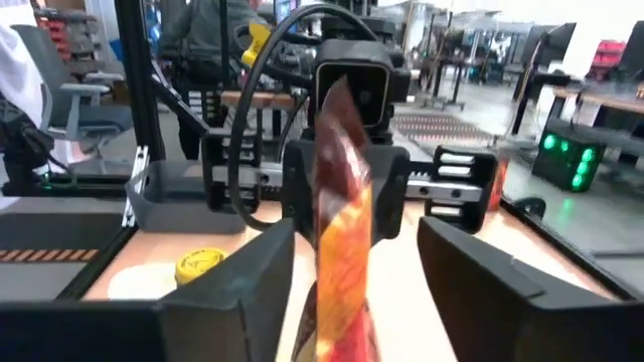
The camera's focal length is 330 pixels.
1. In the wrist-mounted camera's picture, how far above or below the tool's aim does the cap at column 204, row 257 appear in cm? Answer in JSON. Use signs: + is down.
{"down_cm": 12.3}
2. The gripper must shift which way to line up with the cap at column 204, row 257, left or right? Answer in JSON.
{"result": "left"}
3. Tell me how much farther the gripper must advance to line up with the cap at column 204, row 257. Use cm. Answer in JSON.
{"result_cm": 16.8}
